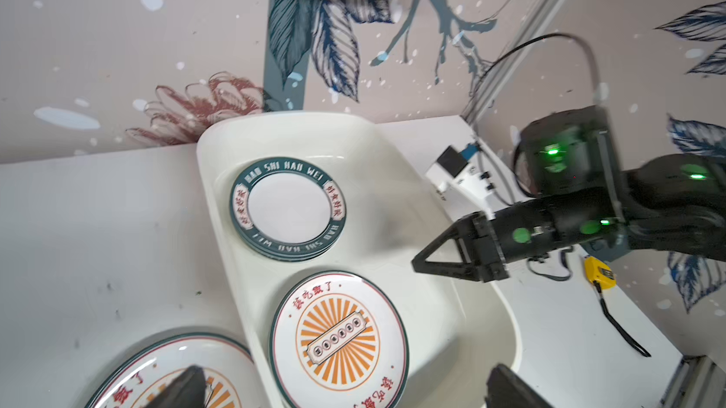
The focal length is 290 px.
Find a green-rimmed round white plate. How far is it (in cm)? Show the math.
Pixel: (287, 207)
Edge pixels: (229, 208), (346, 208)
Size in pixels = 346 − 229 = 117 px
Real size ≈ 18.0 cm
Distance from the camera = focal length × real size ÷ size in pixels = 290 × 18.0 ÷ 117 = 44.6 cm
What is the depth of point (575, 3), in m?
0.649
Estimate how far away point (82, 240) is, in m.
0.367
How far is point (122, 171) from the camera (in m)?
0.438
